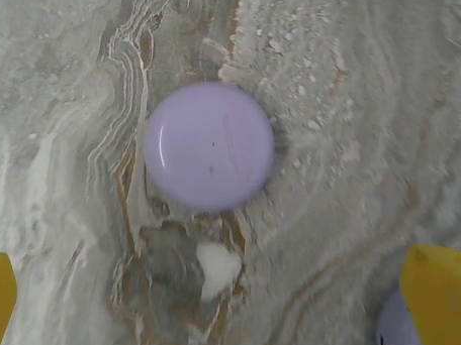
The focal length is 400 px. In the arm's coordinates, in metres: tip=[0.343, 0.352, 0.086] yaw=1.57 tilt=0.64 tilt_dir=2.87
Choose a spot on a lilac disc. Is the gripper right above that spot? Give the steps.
Lilac disc: at (209, 138)
Spot straight below the gripper: (176, 231)
Offset right in the picture ≈ 0.009 m
Offset up in the picture ≈ 0.035 m
Picture right, in the arm's axes = (cos(yaw), sin(yaw)) = (cos(1.57), sin(1.57)) = (0.001, 1.000)
Picture up, in the arm's axes = (-sin(yaw), cos(yaw)) = (-1.000, 0.001)
Move = offset right × picture right + offset up × picture up = 0.009 × (0.001, 1.000) + 0.035 × (-1.000, 0.001) = (-0.035, 0.009) m
Target = tip + move = (0.343, 0.352) + (-0.035, 0.009) = (0.308, 0.361) m
Length of the move = √((-0.035)² + 0.009²) = 0.036 m
Lined up (within 0.02 m)? 0.036 ≥ 0.02, so no
